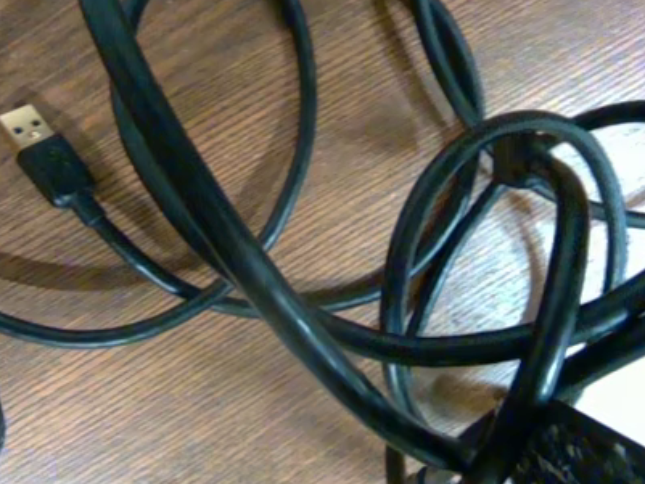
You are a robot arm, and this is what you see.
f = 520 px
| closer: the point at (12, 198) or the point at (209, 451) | the point at (12, 198) |
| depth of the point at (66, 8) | 14.9 centimetres |
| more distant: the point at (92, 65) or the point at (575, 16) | the point at (575, 16) |
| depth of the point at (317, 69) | 17.0 centimetres |
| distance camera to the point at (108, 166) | 15.7 centimetres |
